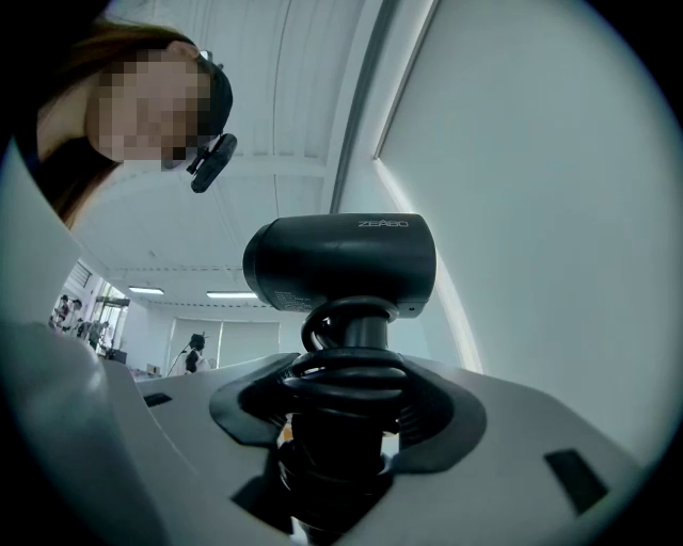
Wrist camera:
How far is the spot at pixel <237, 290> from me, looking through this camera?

Around 3.68 m.

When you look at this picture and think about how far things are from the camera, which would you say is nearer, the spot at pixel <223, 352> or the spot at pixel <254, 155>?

The closer one is the spot at pixel <254, 155>.

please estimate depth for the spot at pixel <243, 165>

Looks like 1.31 m.

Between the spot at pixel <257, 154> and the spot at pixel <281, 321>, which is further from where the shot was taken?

The spot at pixel <281, 321> lies farther out.

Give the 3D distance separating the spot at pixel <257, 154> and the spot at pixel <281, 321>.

approx 4.87 m

